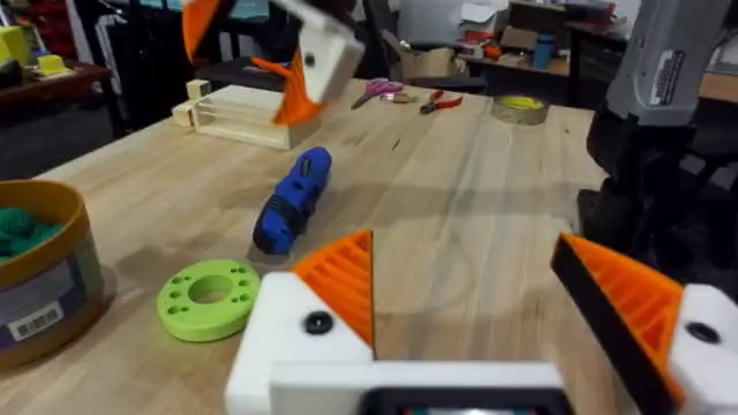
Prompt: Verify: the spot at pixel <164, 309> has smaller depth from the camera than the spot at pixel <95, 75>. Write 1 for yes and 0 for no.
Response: 1

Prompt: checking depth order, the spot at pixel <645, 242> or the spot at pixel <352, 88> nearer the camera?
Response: spot at pixel <645, 242>

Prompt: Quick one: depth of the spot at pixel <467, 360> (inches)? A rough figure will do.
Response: 13

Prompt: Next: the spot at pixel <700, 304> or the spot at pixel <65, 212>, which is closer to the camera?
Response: spot at pixel <700, 304>

